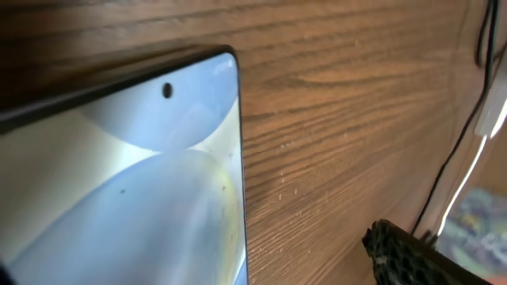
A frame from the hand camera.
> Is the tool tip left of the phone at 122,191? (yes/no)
No.
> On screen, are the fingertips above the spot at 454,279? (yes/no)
Yes.
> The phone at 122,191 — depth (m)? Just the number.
0.071
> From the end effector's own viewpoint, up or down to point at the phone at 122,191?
up
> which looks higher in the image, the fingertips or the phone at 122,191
The phone at 122,191.
